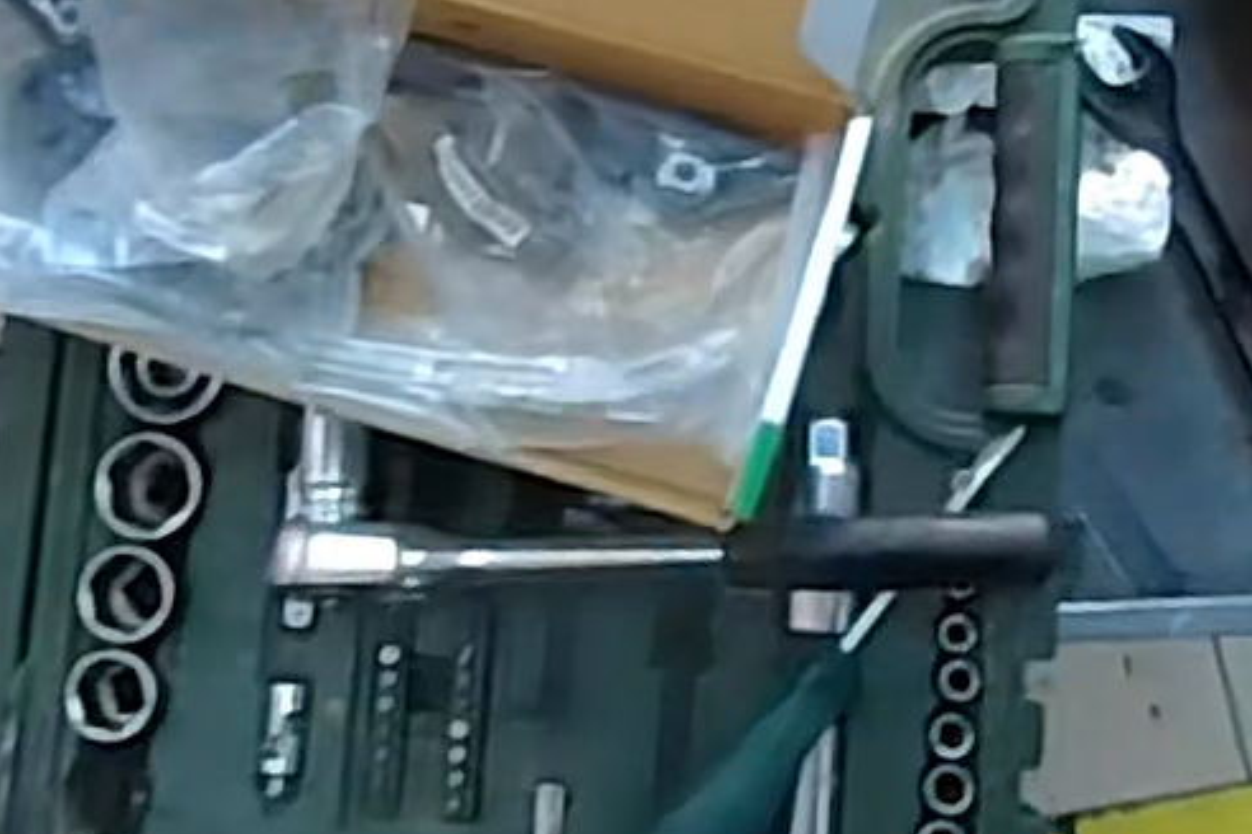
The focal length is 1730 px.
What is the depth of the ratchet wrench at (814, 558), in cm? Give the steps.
Edge pixels: (277, 519), (1044, 519)
Real size parallel to the image plane: about 23.7 cm
Size in the image = 1044 - 277 = 767 px
Distance from the camera = focal length * real size / size in the image = 1730 * 23.7 / 767 = 53.5 cm
